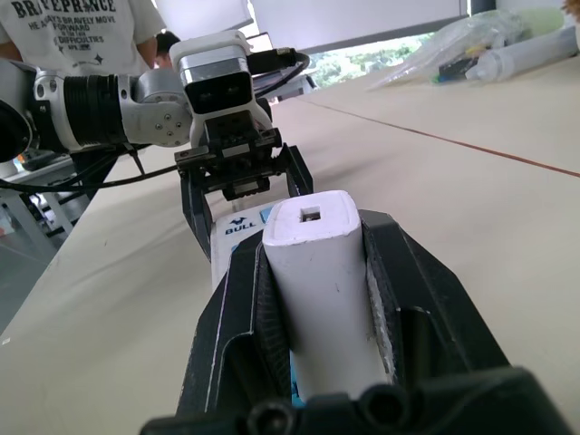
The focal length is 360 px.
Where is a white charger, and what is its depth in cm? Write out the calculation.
Position in the image: (313, 231)
Endpoints: (284, 304), (366, 290)
Size in the image = √((366 - 284)² + (304 - 290)²) = 83 px
Real size ≈ 1.8 cm
Depth = focal length · real size / size in the image = 360 · 1.8 / 83 = 7.8 cm
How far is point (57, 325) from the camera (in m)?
0.238
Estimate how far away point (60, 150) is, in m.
0.291
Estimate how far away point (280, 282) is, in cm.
7.8
